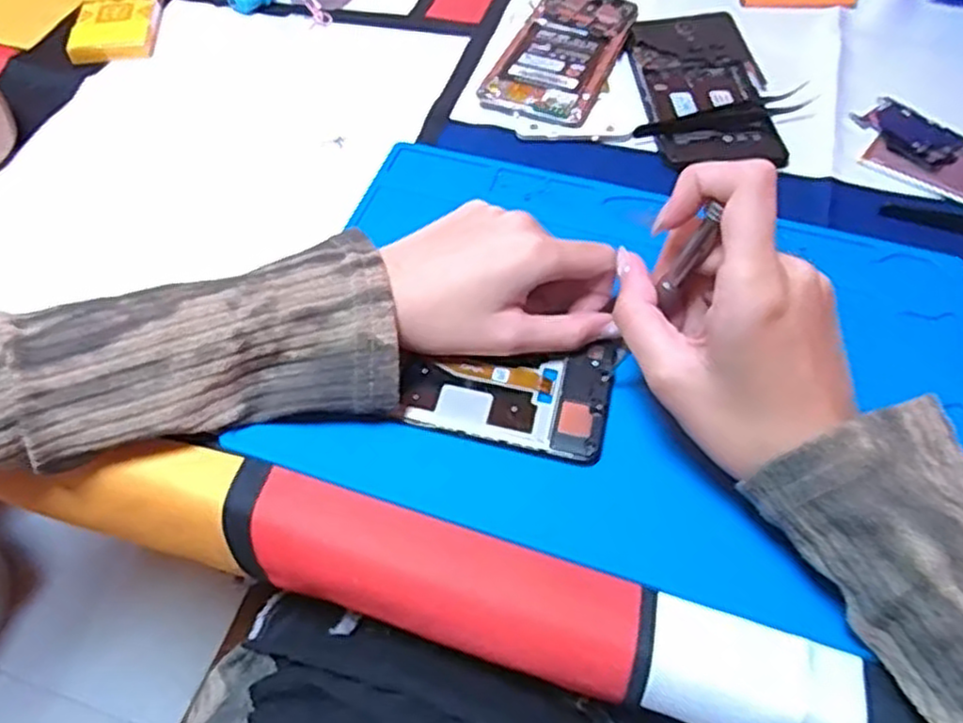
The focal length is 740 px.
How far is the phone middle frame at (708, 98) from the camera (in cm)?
47.4
